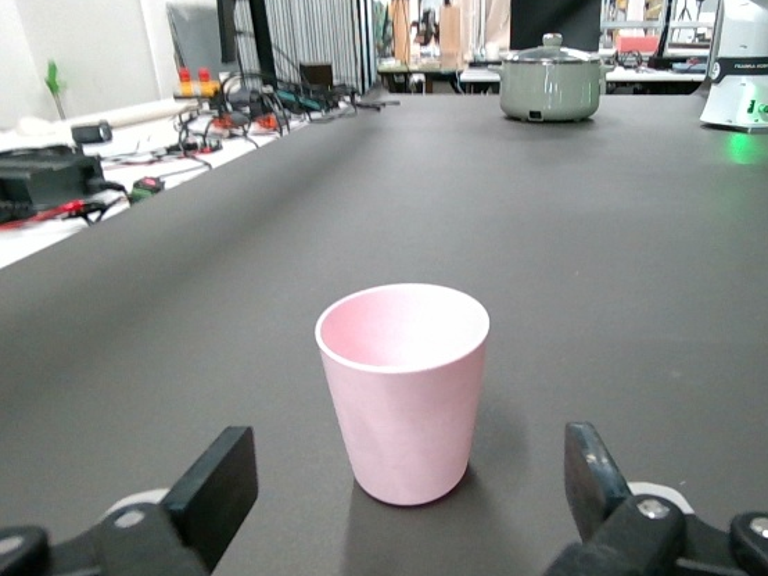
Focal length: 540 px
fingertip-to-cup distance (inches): 1.8
